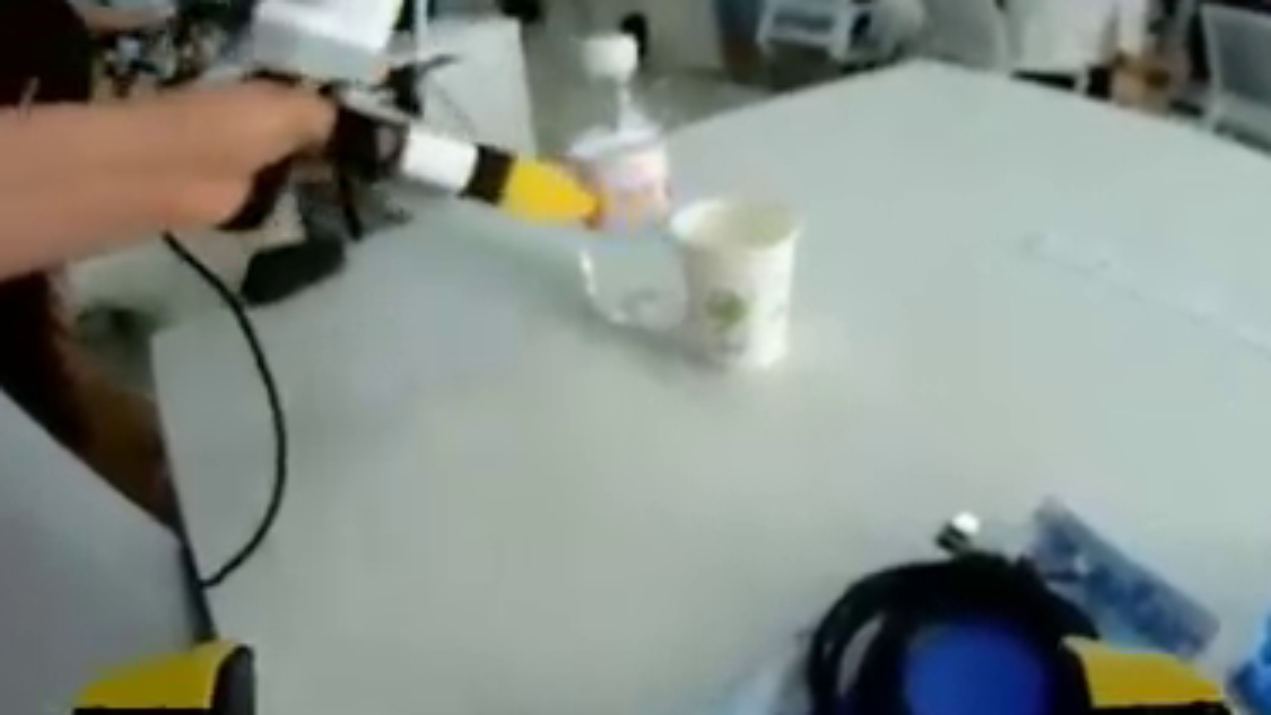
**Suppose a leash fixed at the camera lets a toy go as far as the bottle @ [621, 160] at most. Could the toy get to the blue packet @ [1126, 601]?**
Yes.

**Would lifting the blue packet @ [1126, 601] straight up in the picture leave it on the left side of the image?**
No.

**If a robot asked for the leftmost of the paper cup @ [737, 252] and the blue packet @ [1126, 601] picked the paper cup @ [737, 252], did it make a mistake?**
No.

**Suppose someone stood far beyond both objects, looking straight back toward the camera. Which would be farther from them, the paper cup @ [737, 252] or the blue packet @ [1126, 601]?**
The blue packet.

